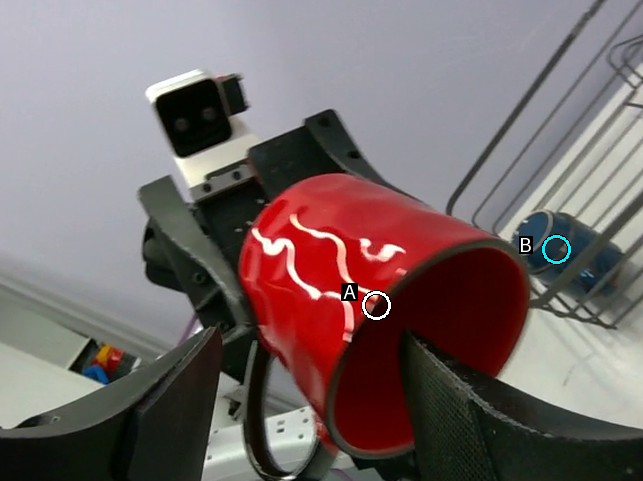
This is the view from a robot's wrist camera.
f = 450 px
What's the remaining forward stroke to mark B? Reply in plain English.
Still 18.6 centimeters.
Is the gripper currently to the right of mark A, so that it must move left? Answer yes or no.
no
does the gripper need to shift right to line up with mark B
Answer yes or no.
yes
